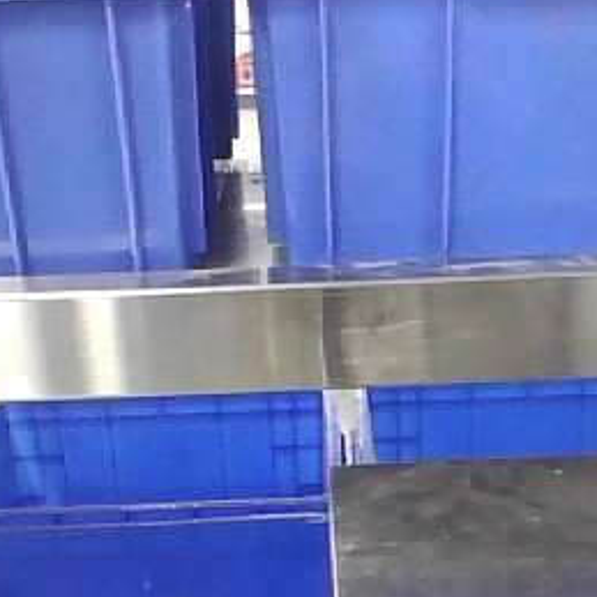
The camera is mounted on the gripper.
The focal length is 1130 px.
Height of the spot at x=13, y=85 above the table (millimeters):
202
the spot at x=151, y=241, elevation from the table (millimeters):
115
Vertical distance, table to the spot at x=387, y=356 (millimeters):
63
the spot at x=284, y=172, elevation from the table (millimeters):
143
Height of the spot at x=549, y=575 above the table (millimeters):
0
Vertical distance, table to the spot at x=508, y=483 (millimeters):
0
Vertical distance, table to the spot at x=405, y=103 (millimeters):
177
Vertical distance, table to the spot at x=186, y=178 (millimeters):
146
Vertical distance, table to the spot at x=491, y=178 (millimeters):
132
